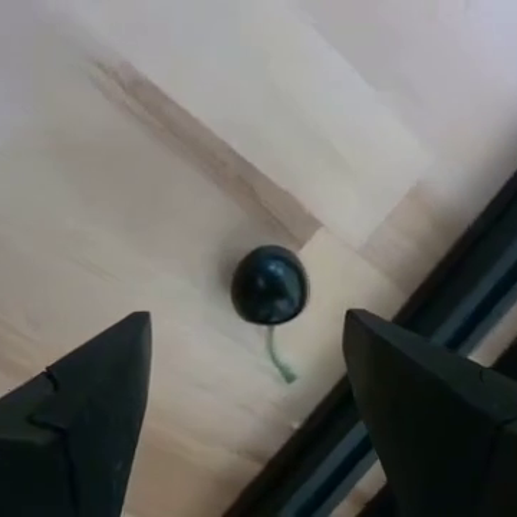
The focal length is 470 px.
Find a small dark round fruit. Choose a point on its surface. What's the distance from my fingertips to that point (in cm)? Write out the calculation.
Where the fingertips would meet: pixel (260, 337), depth ~ 10.9 cm
Small dark round fruit: pixel (269, 277), depth ~ 14.5 cm
Ahead = object depth - fingertip depth = 14.5 - 10.9 = 3.6 cm
Right of the fingertips ~ 0.6 cm
Down from the fingertips ~ -1.2 cm
Straight-line distance = sqrt(ahead**2 + right**2 + down**2) = sqrt(3.6**2 + 0.6**2 + (-1.2)**2) = 3.8 cm
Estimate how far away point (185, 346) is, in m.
0.17
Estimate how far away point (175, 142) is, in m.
0.14
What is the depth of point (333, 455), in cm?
16.8
